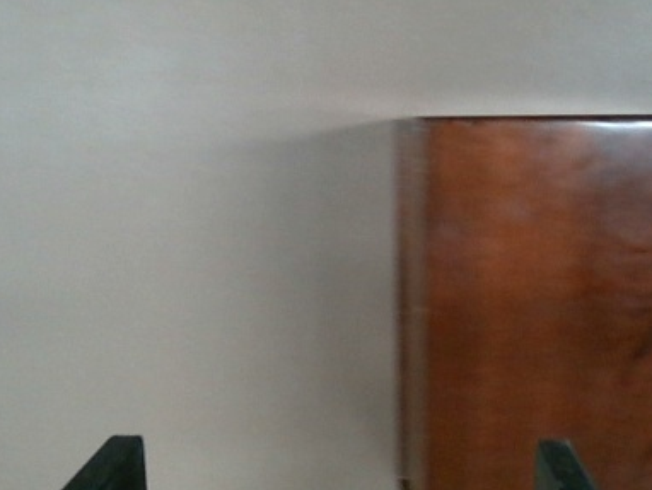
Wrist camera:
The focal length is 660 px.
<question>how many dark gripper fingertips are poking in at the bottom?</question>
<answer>two</answer>
<question>Please tell me the depth of the spot @ (625, 355) as seen from the camera. Answer in centimeters.</question>
<answer>I'd say 39.5 centimeters.</answer>
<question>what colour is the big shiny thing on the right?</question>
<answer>reddish brown</answer>
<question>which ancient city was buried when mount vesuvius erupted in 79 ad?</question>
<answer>pompeii (herculaneum was buried too)</answer>
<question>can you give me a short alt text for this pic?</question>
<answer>glossy wooden panel against a pale wall, gripper tips below</answer>
<question>What depth would a depth sensor at the camera report for point (156, 166) in centimeters?</question>
<answer>Estimated at 60.5 centimeters.</answer>
